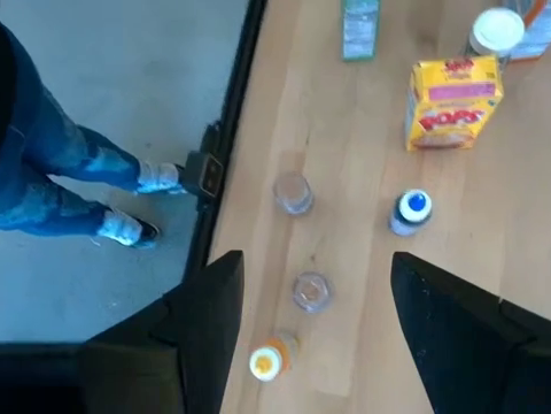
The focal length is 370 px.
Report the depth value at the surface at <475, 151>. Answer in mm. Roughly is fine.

425

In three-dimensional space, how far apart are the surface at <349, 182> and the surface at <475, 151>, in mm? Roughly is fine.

150

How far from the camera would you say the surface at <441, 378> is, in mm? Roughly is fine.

78

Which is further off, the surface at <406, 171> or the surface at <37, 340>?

surface at <37, 340>

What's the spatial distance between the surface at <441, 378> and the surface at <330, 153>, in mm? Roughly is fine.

398

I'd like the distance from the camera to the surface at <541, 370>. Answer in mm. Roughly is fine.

52

